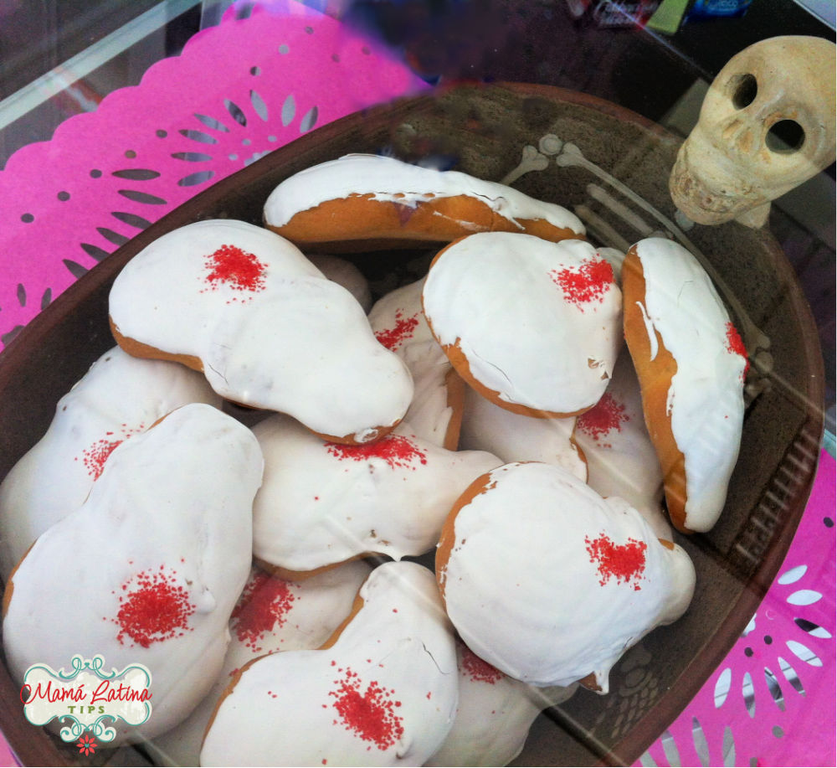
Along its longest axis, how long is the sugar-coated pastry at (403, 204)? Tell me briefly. I'd say 125 mm.
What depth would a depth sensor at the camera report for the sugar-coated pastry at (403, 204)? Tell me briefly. The depth is 482 mm.
